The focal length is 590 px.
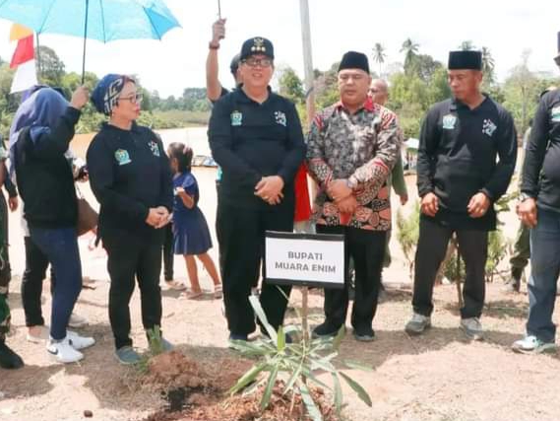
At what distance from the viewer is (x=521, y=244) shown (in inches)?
234

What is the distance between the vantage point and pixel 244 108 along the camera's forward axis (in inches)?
154

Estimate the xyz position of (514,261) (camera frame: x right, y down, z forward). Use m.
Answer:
(2.34, 0.51, 5.99)

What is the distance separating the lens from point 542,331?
14.1ft

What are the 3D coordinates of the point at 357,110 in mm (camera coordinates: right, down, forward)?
(550, -705, 4201)

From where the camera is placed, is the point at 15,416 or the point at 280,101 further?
the point at 280,101

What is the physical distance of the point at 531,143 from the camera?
4.19m

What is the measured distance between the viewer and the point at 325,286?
3.05 m

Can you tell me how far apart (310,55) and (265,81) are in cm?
191

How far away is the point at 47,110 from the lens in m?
3.78

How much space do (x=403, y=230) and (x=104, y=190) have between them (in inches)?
187

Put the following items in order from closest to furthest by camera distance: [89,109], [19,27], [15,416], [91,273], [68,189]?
1. [15,416]
2. [68,189]
3. [19,27]
4. [91,273]
5. [89,109]

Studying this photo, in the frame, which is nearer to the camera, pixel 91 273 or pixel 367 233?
pixel 367 233

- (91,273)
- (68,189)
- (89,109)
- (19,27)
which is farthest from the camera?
(89,109)

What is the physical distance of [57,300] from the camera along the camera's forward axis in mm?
3913

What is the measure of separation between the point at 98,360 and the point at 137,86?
1.89 metres

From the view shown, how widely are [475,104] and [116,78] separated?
8.28 feet

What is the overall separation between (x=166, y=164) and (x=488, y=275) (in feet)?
15.1

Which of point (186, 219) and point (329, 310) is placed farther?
point (186, 219)

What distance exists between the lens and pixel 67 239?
3.91 metres

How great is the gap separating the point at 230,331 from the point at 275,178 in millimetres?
1217

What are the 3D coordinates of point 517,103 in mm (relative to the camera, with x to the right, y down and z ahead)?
(17061, -7729, 43178)

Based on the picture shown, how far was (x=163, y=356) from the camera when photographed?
3546 millimetres
